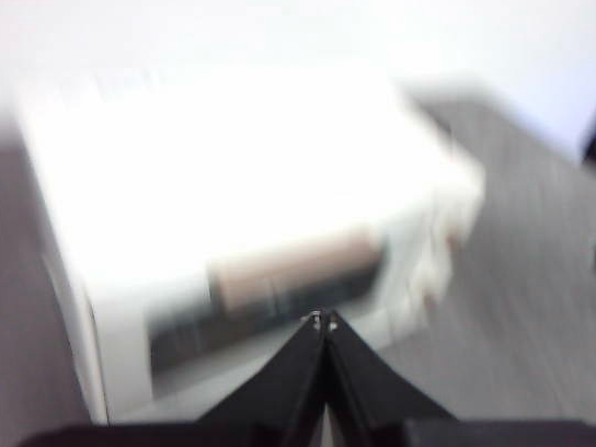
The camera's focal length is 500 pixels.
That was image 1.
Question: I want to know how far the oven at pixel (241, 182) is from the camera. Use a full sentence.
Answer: The oven at pixel (241, 182) sits 0.407 m from the camera.

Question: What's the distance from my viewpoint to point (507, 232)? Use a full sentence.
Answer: The camera is separated from point (507, 232) by 0.769 m.

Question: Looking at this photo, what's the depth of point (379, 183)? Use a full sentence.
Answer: Looking through the camera, point (379, 183) is about 0.435 m away.

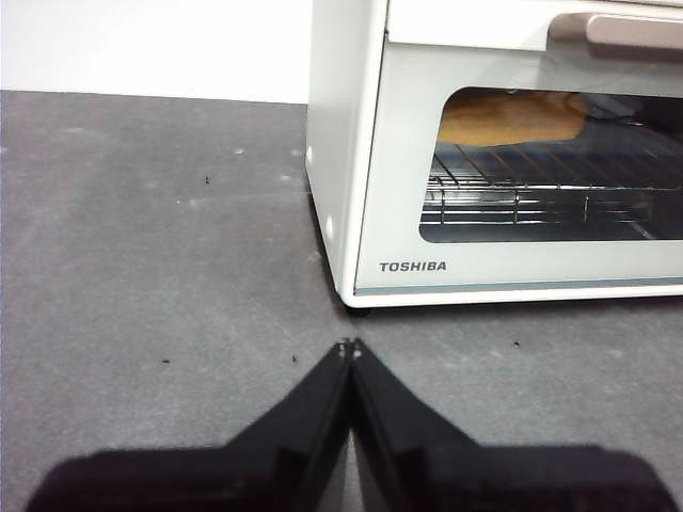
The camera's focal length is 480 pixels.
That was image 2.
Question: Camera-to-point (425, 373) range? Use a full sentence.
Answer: Point (425, 373) appears at a camera distance of 0.285 m.

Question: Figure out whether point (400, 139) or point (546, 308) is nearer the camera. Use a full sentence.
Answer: Out of point (546, 308) and point (400, 139), closest to the camera is point (400, 139).

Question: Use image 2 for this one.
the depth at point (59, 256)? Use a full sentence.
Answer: Point (59, 256) sits 0.347 m from the camera.

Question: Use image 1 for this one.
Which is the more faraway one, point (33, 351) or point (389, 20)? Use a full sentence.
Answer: Between point (33, 351) and point (389, 20), the object deeper in the scene is point (389, 20).

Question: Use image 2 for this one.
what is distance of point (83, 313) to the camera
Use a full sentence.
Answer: Seen from the camera, point (83, 313) lies at a depth of 0.300 m.

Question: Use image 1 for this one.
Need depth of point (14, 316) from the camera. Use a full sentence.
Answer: Judging by eye, point (14, 316) is 0.512 m from the camera.

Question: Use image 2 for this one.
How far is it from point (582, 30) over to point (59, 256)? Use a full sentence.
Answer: The straight-line distance between point (582, 30) and point (59, 256) is 0.348 m.

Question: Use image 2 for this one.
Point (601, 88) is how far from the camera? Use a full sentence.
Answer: Along the camera's viewing axis, point (601, 88) is 0.236 m out.

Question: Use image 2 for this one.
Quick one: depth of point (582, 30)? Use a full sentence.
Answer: In camera coordinates, point (582, 30) has a depth of 0.200 m.

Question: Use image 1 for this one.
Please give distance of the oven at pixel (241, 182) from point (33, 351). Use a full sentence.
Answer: Going straight from the oven at pixel (241, 182) to point (33, 351) covers 0.268 m.

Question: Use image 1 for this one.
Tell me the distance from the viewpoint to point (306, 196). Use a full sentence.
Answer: The estimated depth of point (306, 196) from the camera is 0.405 m.

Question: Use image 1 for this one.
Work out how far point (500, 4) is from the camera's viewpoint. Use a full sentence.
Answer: Along the camera's viewing axis, point (500, 4) is 1.023 m out.

